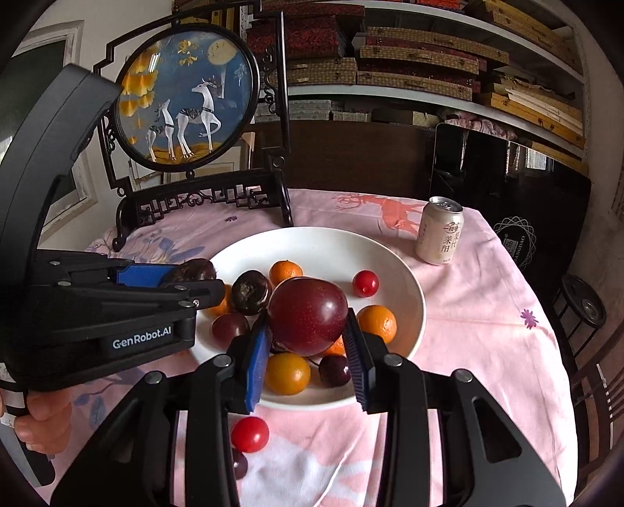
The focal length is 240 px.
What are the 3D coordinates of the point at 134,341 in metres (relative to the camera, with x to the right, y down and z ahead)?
(-0.058, 0.029, 0.060)

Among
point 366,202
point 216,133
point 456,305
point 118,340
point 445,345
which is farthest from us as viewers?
point 366,202

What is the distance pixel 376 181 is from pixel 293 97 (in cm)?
59.2

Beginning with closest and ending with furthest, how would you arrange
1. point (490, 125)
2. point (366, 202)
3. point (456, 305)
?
1. point (456, 305)
2. point (366, 202)
3. point (490, 125)

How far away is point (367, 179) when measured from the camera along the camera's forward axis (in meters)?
1.03

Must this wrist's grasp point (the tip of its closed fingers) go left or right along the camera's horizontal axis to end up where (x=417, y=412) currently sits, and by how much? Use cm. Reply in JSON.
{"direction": "right", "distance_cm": 3.0}

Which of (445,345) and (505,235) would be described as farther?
(505,235)

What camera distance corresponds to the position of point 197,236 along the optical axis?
0.41 m

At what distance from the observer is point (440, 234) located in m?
0.30

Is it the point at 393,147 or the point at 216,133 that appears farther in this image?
the point at 393,147

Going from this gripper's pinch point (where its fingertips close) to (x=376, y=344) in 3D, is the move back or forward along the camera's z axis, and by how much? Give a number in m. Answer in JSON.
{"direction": "back", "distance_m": 0.039}

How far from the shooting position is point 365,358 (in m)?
0.08

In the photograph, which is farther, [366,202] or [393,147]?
[393,147]

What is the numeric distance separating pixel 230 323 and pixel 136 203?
41.6 cm

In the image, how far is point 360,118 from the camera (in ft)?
3.20

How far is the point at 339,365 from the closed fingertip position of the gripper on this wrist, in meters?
0.07

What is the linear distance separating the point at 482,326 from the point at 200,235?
46.2cm

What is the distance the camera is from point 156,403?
0.05m

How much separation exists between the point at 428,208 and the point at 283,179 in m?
0.27

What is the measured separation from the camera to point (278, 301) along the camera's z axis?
0.10 m

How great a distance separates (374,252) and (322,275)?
7.5cm

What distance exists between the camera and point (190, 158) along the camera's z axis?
39.8 cm

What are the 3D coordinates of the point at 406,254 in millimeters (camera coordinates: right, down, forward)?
(151, 0, 351)

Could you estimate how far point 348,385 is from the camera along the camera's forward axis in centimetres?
17.4

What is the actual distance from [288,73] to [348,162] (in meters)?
0.52

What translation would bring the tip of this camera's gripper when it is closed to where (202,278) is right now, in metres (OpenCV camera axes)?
(-0.073, -0.021, 0.021)

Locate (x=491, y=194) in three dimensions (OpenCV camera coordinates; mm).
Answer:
(805, -267, 808)
